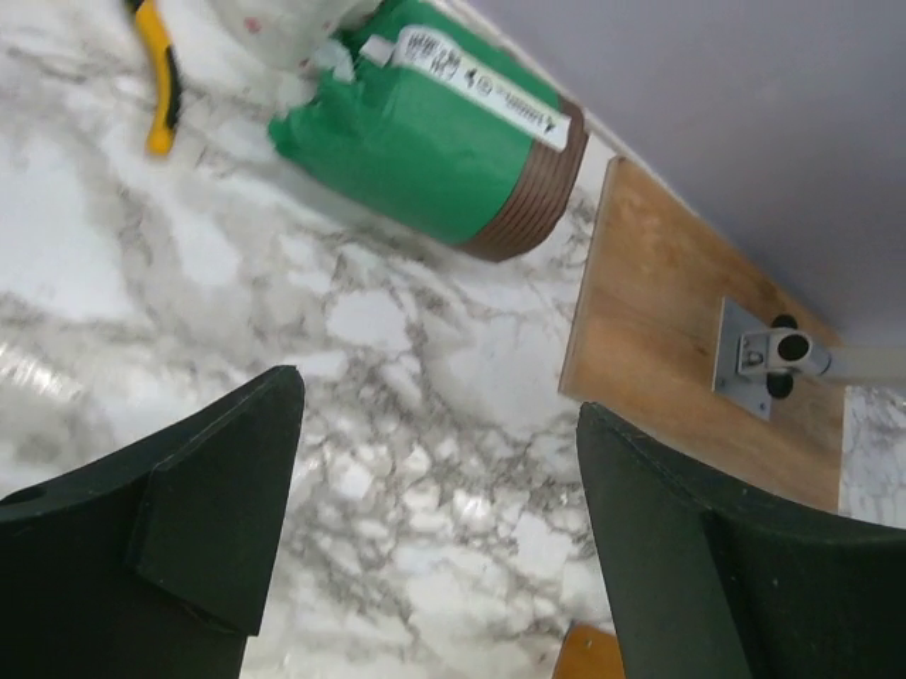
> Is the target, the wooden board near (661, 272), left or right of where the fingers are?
right
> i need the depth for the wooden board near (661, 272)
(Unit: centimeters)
about 49.6 cm
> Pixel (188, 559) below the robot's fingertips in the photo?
yes
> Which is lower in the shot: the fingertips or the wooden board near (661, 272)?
the fingertips
